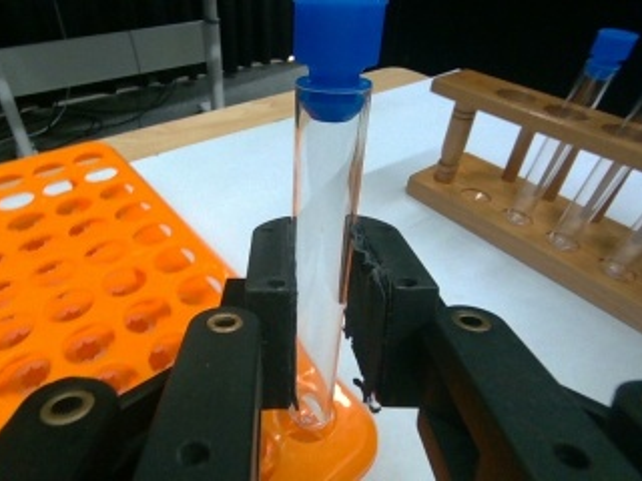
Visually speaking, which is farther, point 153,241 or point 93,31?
point 93,31

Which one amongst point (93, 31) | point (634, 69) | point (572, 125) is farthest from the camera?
point (93, 31)

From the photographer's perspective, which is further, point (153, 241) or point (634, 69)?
point (634, 69)

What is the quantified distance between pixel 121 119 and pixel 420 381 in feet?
6.48

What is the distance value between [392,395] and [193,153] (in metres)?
0.31

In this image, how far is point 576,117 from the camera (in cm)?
24.1

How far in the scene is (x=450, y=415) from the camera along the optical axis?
0.07 meters

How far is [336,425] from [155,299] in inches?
3.30

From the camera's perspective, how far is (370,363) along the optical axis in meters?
0.09

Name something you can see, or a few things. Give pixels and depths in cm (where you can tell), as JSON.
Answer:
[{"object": "orange rack", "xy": [7, 301], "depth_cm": 16.0}, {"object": "clear tube", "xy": [324, 241]}]

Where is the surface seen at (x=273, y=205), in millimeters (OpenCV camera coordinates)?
(-34, -25, 305)

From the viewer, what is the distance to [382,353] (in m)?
0.08

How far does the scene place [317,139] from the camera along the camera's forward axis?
71mm

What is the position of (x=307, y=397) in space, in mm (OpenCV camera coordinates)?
(-3, 37, 104)

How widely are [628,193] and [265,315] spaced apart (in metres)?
0.37

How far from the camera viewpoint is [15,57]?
127.5cm

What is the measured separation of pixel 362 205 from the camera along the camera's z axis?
31.3cm

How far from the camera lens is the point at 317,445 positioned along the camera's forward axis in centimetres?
12.9
